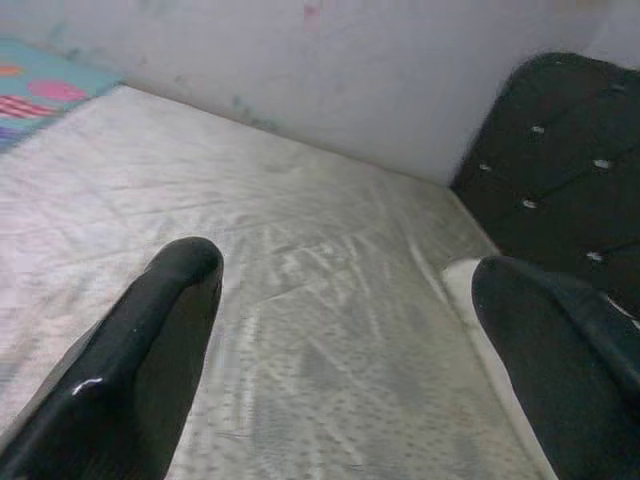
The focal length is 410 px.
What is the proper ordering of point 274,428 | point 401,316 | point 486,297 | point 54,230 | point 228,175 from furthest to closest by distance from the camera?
1. point 228,175
2. point 401,316
3. point 54,230
4. point 274,428
5. point 486,297

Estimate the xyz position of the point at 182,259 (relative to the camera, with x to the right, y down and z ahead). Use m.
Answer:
(-0.030, 0.004, 0.086)

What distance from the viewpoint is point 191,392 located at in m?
0.086

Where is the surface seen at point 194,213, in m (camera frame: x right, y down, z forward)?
(-0.261, -0.053, 0.819)

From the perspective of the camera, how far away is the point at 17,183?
27.93 inches

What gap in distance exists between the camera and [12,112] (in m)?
0.892

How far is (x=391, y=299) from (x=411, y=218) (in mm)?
433

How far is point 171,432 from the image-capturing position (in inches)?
2.99

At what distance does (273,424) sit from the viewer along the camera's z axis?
0.500m

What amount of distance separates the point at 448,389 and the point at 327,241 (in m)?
0.398

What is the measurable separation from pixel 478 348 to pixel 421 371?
0.160 metres

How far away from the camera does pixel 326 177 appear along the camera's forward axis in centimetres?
122.4

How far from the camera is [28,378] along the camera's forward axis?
1.456ft

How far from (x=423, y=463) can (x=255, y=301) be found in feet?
1.111

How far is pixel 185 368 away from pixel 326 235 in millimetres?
856

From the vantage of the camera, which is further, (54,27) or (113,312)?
(54,27)

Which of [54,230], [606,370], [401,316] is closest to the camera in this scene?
[606,370]

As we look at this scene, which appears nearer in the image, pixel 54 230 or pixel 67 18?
pixel 54 230

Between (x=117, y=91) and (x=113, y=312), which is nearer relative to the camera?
(x=113, y=312)

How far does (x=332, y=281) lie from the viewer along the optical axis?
79.4cm

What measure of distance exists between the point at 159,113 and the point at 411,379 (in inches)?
39.67

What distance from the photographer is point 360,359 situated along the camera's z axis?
0.648m

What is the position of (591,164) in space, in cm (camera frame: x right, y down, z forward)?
(65.4, -18.4, 99.1)
